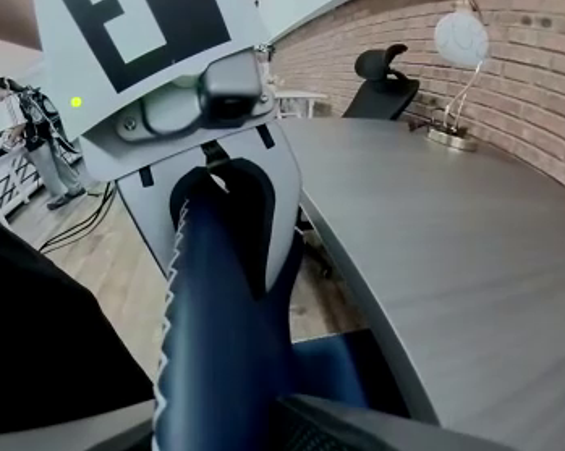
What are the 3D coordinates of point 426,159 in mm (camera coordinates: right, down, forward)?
(280, -135, 457)

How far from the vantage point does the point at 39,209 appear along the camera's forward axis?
1.983 meters

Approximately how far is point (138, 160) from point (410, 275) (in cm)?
19.5

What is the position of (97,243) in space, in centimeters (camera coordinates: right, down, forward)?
(-129.3, 7.9, 142.9)

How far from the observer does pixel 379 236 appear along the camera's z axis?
22.0 cm

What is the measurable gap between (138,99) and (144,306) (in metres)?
1.164

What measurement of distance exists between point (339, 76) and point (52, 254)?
249.3 centimetres

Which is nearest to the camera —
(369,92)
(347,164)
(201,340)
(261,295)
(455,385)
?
(201,340)

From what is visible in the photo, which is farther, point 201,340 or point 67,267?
point 67,267

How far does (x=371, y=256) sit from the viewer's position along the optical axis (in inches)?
7.68

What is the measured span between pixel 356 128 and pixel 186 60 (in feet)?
2.149

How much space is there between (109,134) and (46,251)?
2116mm

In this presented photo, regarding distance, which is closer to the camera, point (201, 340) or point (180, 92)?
point (201, 340)

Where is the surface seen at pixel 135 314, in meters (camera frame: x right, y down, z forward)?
(-0.687, 0.401, 0.954)

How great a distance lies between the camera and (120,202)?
1.960 metres

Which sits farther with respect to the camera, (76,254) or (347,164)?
(76,254)

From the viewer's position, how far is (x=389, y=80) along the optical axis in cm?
99.6

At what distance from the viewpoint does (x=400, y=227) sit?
23.6cm

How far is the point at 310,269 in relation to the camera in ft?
4.141

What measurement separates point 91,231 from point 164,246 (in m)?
2.007

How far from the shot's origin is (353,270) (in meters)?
0.185

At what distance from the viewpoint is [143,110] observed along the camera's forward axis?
10.0 cm

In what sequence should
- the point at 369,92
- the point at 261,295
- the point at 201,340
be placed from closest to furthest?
the point at 201,340 → the point at 261,295 → the point at 369,92
